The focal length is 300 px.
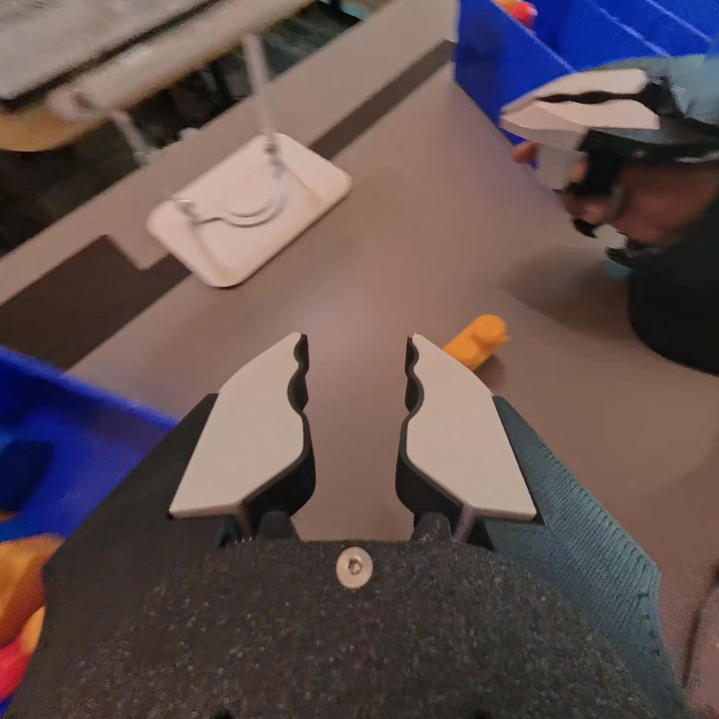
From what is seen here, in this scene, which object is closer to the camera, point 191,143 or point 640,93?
point 640,93

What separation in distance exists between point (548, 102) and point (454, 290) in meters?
0.162

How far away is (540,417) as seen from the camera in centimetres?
28.2

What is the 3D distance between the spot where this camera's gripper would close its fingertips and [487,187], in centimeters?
35.7

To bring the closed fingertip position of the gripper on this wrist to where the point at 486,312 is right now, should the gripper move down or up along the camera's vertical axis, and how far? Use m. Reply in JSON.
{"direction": "up", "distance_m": 0.041}

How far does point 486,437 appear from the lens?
7.8 cm

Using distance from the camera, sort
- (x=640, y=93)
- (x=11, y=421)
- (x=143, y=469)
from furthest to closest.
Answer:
(x=11, y=421) → (x=640, y=93) → (x=143, y=469)

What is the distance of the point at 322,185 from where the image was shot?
15.34 inches

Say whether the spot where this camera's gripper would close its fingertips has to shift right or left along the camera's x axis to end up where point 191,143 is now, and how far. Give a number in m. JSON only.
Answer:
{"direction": "left", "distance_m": 0.240}

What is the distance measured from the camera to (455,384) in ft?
0.318

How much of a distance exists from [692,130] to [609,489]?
264 millimetres

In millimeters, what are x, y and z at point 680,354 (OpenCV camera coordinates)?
(304, -4, 285)

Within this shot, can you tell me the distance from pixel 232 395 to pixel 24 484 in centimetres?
34.2

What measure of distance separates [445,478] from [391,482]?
21.8 centimetres

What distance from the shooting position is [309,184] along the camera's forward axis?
391 millimetres

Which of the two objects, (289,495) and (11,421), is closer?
(289,495)

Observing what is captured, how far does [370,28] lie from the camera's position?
516mm

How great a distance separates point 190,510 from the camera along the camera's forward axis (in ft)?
0.198

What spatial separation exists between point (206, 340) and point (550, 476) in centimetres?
33.4

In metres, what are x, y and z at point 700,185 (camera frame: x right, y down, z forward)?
(0.249, -0.127, 0.220)

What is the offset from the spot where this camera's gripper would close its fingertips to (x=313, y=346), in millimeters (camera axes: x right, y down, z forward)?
(-48, -5, 174)

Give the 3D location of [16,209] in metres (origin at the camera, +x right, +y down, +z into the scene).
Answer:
(-1.574, -0.686, 1.383)

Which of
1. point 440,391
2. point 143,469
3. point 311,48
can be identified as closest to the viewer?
point 143,469

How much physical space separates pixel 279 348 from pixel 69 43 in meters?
0.268

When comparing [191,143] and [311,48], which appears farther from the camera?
[311,48]

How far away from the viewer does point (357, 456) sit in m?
0.278

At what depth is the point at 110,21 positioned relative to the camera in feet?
0.661
